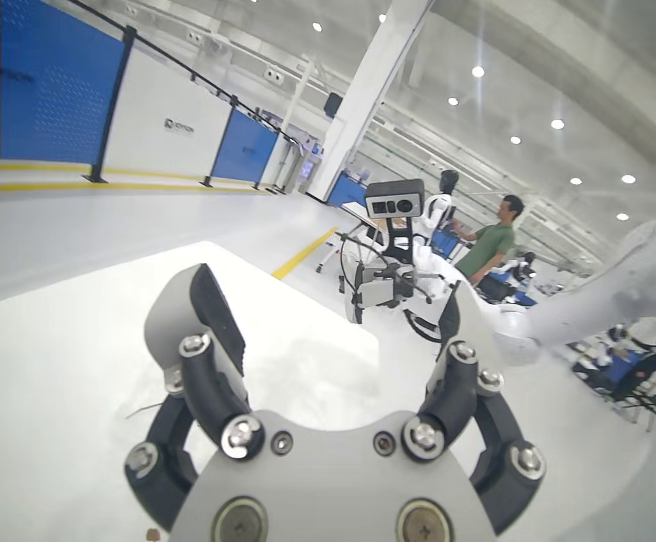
Question: How far away does the point at column 365, row 103 sit from the point where this was shot? In feet, please. Digits only.
Answer: 14.4

Question: What's the depth of the point at column 550, row 103 in this frame? In feet, please. Digits only.
Answer: 13.2

Question: I'd like the distance from the camera to the point at column 282, row 356. In feet, please. Digits only.
Answer: 1.6

Question: Say how much deeper the point at column 394, row 16 sits than the point at column 307, row 322. In feet, please. Digits only.
Answer: 10.2

Question: Tell me: the point at column 247, row 215 or the point at column 255, row 191, which is nearer the camera?
Answer: point at column 247, row 215

